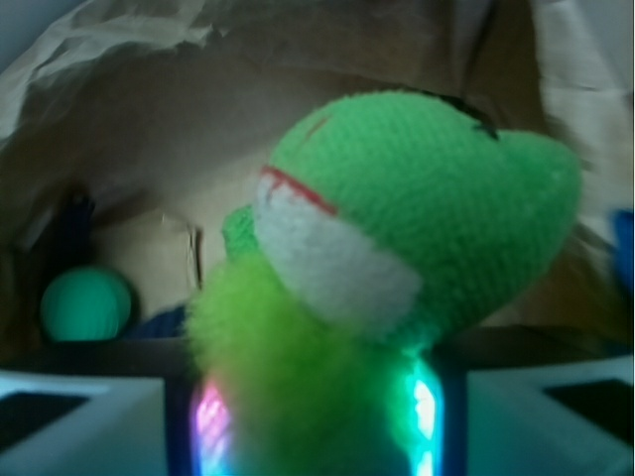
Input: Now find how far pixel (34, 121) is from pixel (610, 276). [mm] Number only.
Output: 173
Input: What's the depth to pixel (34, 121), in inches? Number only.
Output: 3.7
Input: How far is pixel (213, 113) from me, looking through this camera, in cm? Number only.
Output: 16.7
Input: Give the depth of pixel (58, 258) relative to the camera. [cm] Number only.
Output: 16.3
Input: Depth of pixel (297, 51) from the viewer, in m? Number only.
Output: 0.134
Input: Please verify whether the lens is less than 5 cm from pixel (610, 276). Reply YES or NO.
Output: NO.
